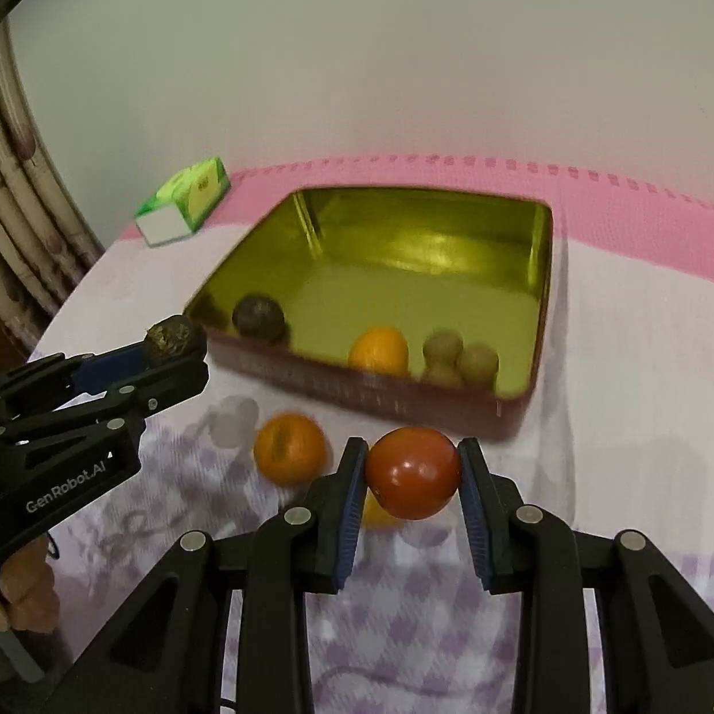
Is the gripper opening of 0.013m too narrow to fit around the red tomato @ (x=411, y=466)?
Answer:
yes
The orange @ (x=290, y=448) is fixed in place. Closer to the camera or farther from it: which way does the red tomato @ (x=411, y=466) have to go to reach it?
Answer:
farther
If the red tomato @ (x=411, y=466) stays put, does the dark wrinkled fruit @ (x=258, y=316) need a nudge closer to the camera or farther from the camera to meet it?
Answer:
closer
